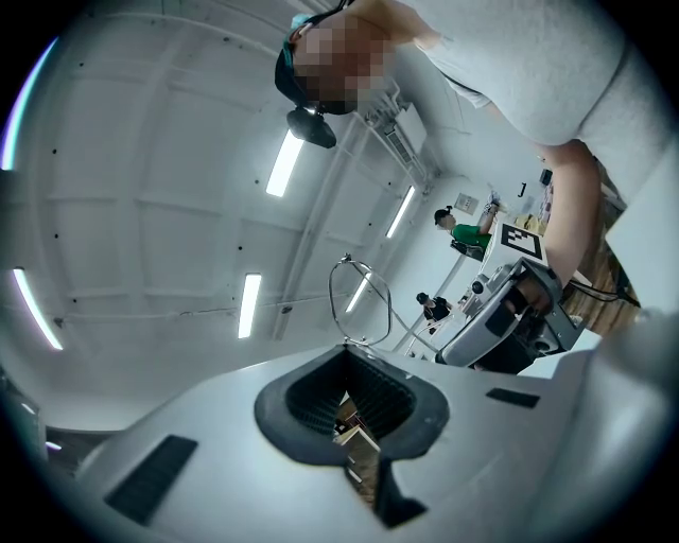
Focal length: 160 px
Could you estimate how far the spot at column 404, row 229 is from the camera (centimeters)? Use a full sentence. The spot at column 404, row 229 appears at a camera distance of 468.2 cm.
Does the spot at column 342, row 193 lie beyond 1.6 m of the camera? Yes.
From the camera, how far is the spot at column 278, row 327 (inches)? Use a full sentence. The z-distance from the camera to the spot at column 278, row 327 is 128.1 in.
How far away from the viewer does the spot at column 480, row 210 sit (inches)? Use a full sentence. The depth of the spot at column 480, row 210 is 133.7 in.
